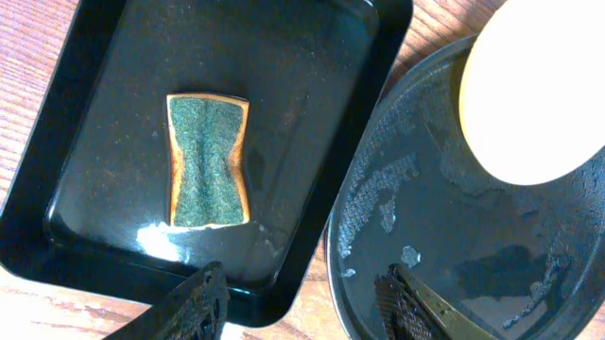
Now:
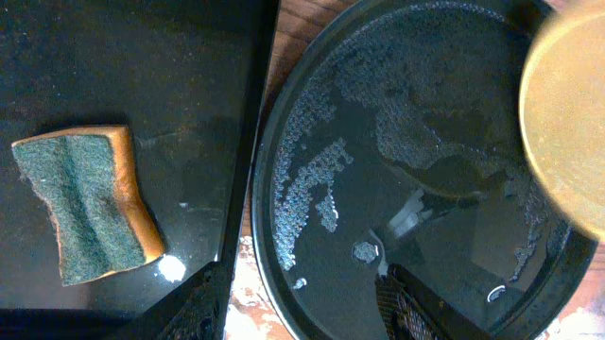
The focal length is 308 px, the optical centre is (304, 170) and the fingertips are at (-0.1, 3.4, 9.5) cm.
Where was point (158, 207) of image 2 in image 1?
[251, 178]
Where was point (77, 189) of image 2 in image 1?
[203, 146]
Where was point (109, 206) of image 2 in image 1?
[225, 166]
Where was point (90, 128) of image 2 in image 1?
[225, 98]
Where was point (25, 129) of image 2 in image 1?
[170, 86]
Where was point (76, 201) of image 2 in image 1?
[201, 156]
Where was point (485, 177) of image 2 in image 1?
[521, 213]
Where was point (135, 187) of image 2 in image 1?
[241, 156]
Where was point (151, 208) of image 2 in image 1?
[246, 177]
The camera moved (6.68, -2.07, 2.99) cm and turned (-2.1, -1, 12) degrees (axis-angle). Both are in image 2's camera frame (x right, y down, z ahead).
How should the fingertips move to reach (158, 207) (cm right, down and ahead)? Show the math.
In image 1: (251, 178)
Lens distortion: small
Without the rotation = (251, 178) rotated by (2.1, 1, -12) degrees = (258, 177)
Parallax in x = 258 - 158 = 100 px
Pixels from centre = 258 - 304 = -46 px
Depth = (focal length * move right - pixels from centre * move ahead) / parallax = (308 * 6.68 - (-46) * 2.99) / 100 = (2057.44 - (-137.54)) / 100 = 2194.98 / 100 = 21.9 cm
Right of the camera = (x - centre x) * depth / focal length = (158 - 304) * 21.9 / 308 = -10.4 cm
Down from the camera = (y - centre y) * depth / focal length = (207 - 170) * 21.9 / 308 = 2.6 cm
From the fingertips = (right, down, depth) - fingertips = (-10.4, 2.6, 21.9) - (-0.1, 3.4, 9.5) = (-10.3, -0.8, 12.4) cm
Between the fingers? no
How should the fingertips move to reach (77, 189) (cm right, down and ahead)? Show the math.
In image 1: (203, 146)
Lens distortion: small
Without the rotation = (203, 146) rotated by (2.1, 1, -12) degrees = (205, 156)
Parallax in x = 205 - 77 = 128 px
Pixels from centre = 205 - 304 = -99 px
Depth = (focal length * move right - pixels from centre * move ahead) / parallax = (308 * 6.68 - (-99) * 2.99) / 128 = (2057.44 - (-296.01)) / 128 = 2353.45 / 128 = 18.4 cm
Right of the camera: about -13.8 cm
Down from the camera: about 1.1 cm
From the fingertips = (right, down, depth) - fingertips = (-13.8, 1.1, 18.4) - (-0.1, 3.4, 9.5) = (-13.7, -2.3, 8.9) cm
Between the fingers? no
